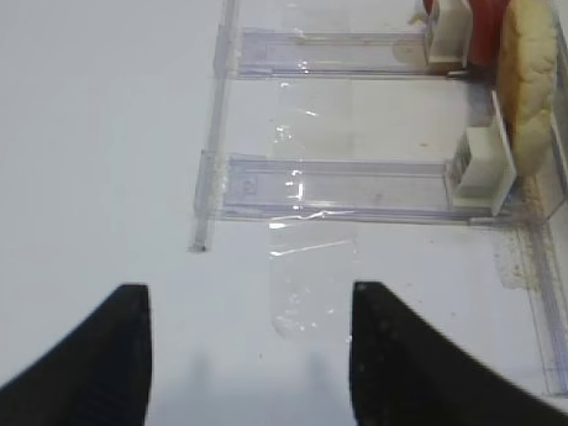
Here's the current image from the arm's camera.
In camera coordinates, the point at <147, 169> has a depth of 333 mm.
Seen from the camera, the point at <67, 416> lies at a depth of 71 mm.
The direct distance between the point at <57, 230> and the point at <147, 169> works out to 58 mm.
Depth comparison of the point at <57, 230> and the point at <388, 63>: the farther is the point at <388, 63>.
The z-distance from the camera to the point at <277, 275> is 300 mm.
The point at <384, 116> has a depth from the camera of 352 mm.
